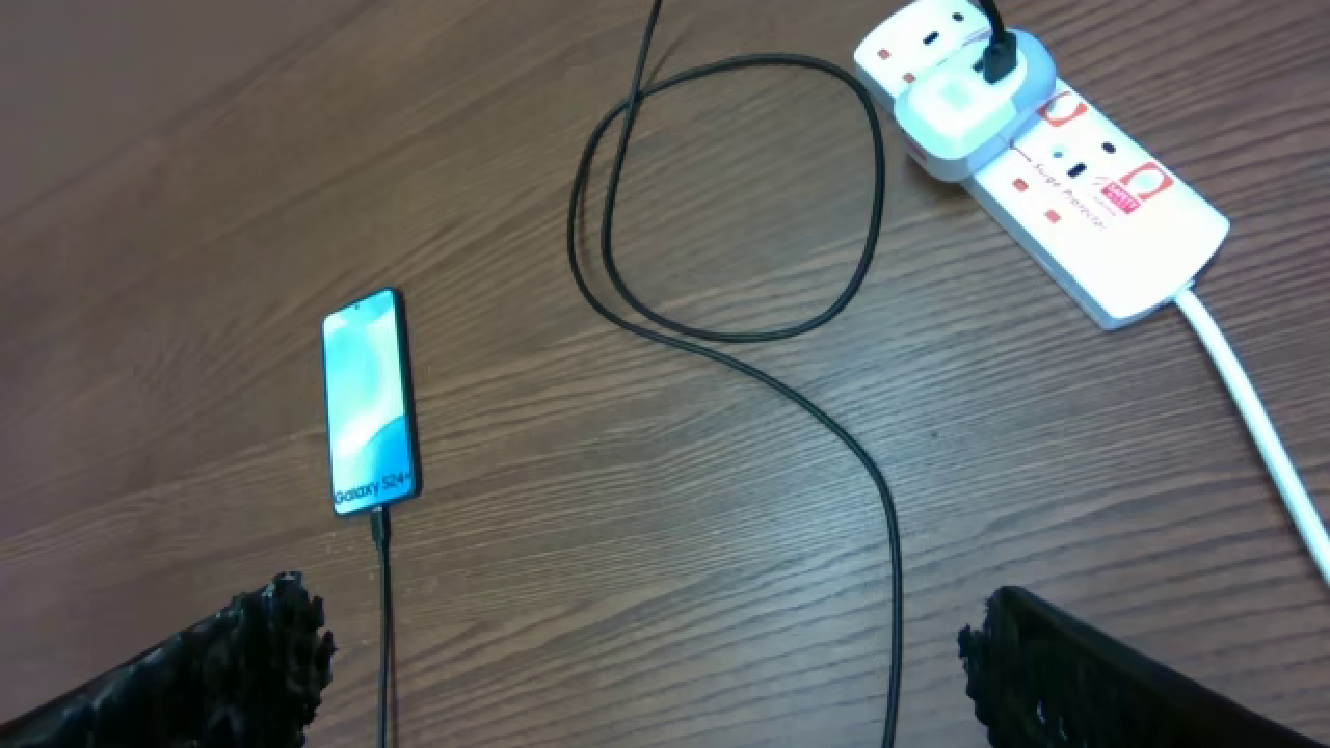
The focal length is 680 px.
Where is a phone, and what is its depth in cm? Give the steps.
Pixel: (366, 362)
Edge pixels: (359, 302), (377, 505)
Apparent span = sqrt((377 - 359)**2 + (505 - 302)**2) = 204 px
Actual span ~ 15.4 cm
Depth = focal length * actual span / apparent span = 680 * 15.4 / 204 = 51.3 cm
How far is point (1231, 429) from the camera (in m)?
0.299
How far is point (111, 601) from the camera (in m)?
0.561
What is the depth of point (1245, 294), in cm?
30.7
